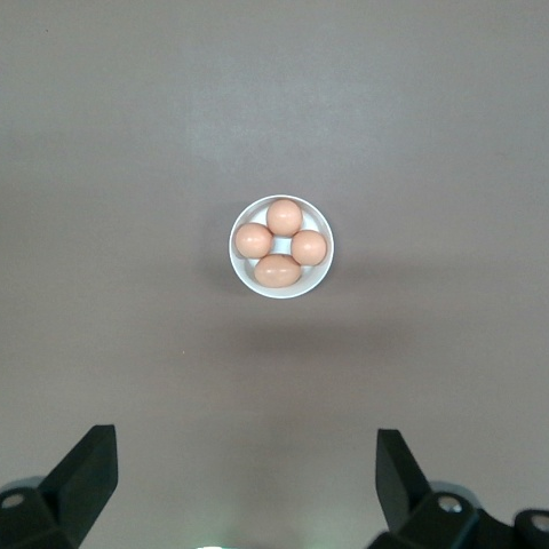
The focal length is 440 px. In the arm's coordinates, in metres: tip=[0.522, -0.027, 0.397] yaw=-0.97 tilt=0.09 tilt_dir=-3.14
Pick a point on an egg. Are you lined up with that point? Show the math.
Egg: at (275, 271)
Spot straight below the gripper: (282, 270)
Gap right in the image ≈ -0.008 m
Gap up in the image ≈ -0.002 m
Image right, in the arm's axes = (cos(yaw), sin(yaw)) = (cos(-0.97), sin(-0.97)) = (0.565, -0.825)
Image up, in the arm's axes = (-sin(yaw), cos(yaw)) = (0.825, 0.565)
Move = gap right · image right + gap up · image up = -0.008 · (0.565, -0.825) + (-0.002) · (0.825, 0.565) = (-0.006, 0.005) m
New position = tip + move = (0.522, -0.027) + (-0.006, 0.005) = (0.516, -0.022) m
Distance to move = √((-0.006)² + 0.005²) = 0.008 m
Lined up (within 0.02 m)? 0.008 < 0.02, so yes
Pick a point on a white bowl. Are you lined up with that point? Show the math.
White bowl: at (255, 214)
Spot straight below the gripper: (282, 270)
Gap right in the image ≈ -0.031 m
Gap up in the image ≈ 0.063 m
Image right, in the arm's axes = (cos(yaw), sin(yaw)) = (cos(-0.97), sin(-0.97)) = (0.565, -0.825)
Image up, in the arm's axes = (-sin(yaw), cos(yaw)) = (0.825, 0.565)
Move = gap right · image right + gap up · image up = -0.031 · (0.565, -0.825) + 0.063 · (0.825, 0.565) = (0.034, 0.061) m
New position = tip + move = (0.522, -0.027) + (0.034, 0.061) = (0.556, 0.034) m
Distance to move = √(0.034² + 0.061²) = 0.070 m
Lined up (within 0.02 m)? 0.070 ≥ 0.02, so no
